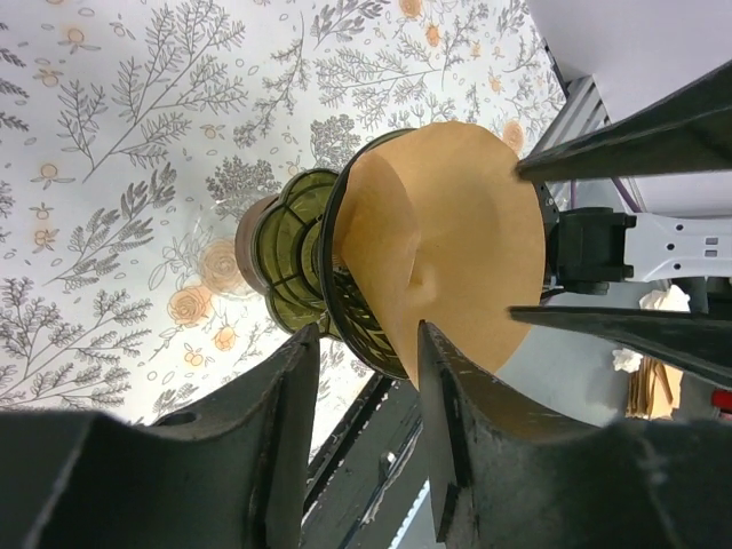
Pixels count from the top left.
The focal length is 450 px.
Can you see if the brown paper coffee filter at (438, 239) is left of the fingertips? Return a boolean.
False
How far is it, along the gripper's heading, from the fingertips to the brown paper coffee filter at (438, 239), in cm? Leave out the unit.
7
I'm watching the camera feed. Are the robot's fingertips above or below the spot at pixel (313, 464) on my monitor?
Above
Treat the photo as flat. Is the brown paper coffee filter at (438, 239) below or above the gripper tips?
Above
